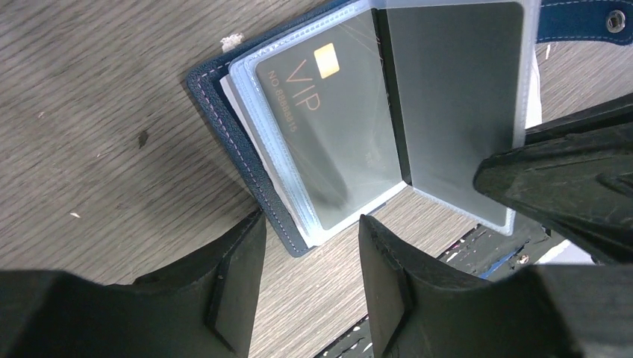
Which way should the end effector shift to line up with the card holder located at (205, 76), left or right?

left

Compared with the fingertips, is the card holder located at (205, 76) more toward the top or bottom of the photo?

top

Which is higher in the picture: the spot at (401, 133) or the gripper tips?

the spot at (401, 133)

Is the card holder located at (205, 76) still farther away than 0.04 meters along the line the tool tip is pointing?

no

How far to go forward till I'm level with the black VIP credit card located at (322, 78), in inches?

around 1.0 inches

